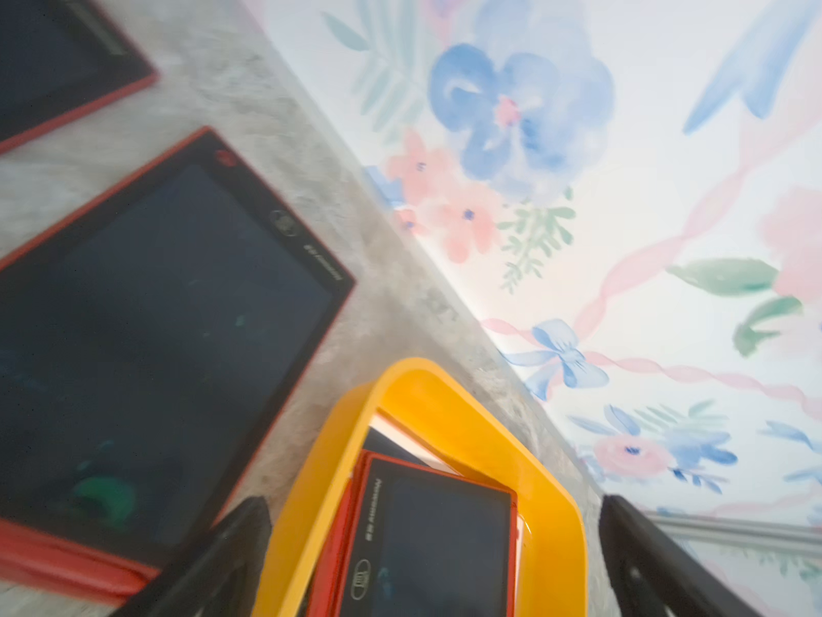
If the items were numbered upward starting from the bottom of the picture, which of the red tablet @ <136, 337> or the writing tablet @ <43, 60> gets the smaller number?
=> the red tablet
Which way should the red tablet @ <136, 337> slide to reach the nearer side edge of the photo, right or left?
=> left
